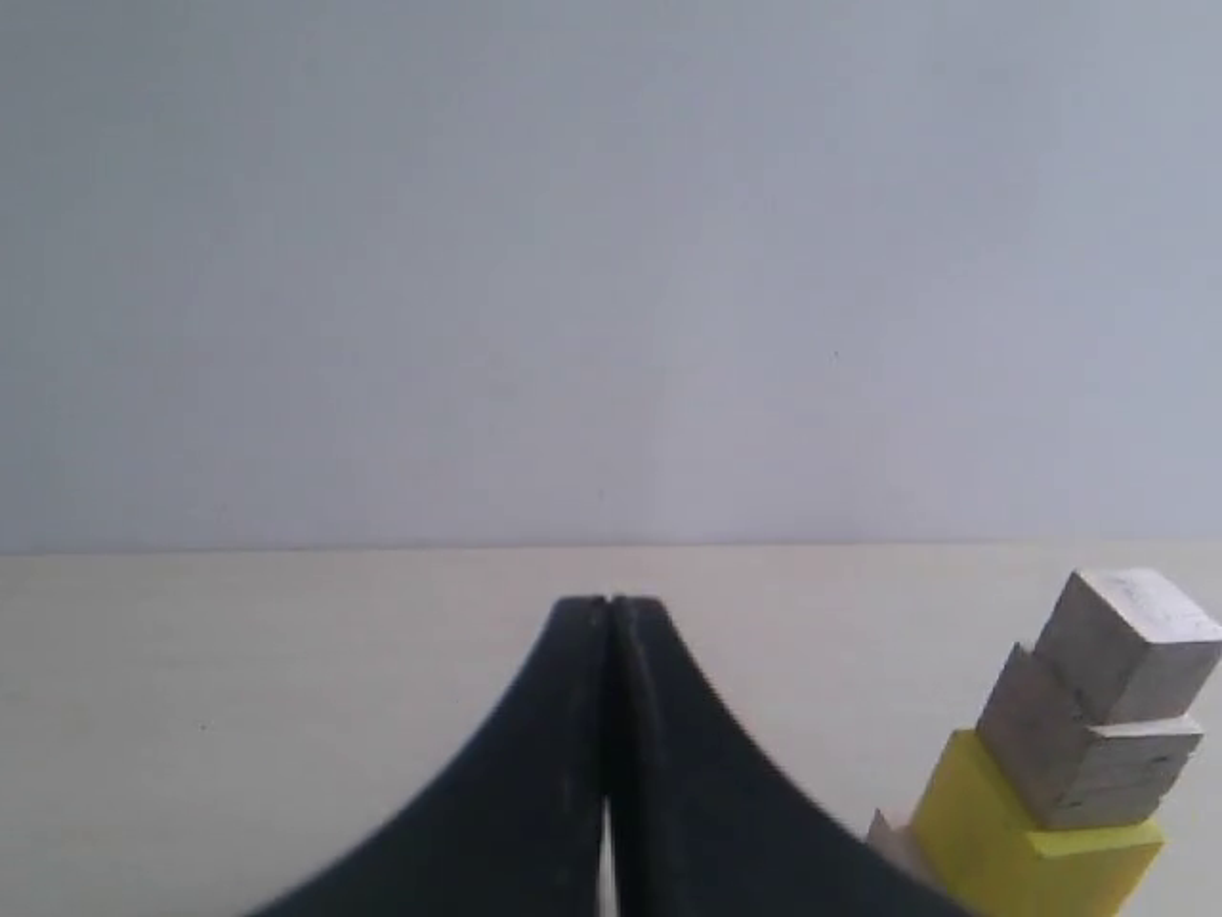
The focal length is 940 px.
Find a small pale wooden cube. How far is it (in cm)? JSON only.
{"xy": [1131, 644], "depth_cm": 32.7}
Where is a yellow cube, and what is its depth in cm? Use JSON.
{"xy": [1007, 868], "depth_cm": 36.2}
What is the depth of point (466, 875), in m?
0.062
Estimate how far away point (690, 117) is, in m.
0.544
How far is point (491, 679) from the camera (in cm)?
56.7
